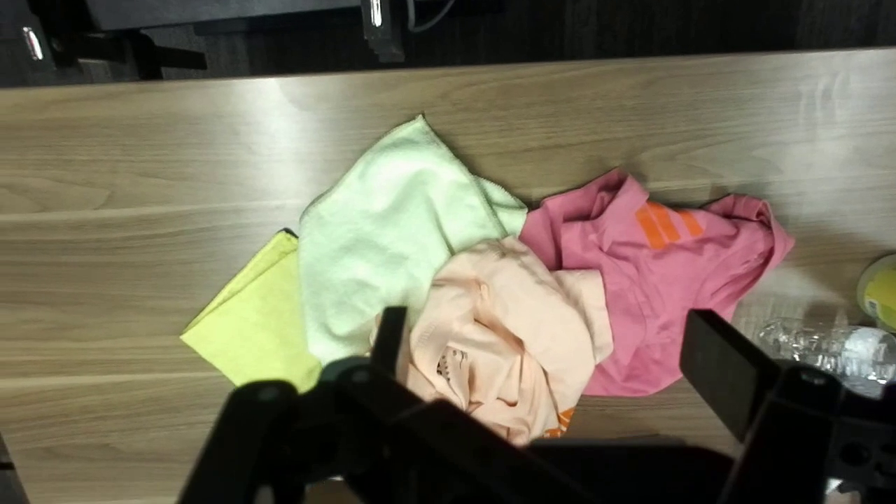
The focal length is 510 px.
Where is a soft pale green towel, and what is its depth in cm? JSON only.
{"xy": [409, 211], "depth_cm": 45.0}
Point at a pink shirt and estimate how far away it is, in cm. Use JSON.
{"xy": [680, 260], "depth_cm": 48.1}
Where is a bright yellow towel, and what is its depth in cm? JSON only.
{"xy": [243, 333], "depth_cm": 50.1}
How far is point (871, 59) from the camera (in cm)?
44.0
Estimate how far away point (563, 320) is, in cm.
44.5
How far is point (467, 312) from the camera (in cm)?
44.7
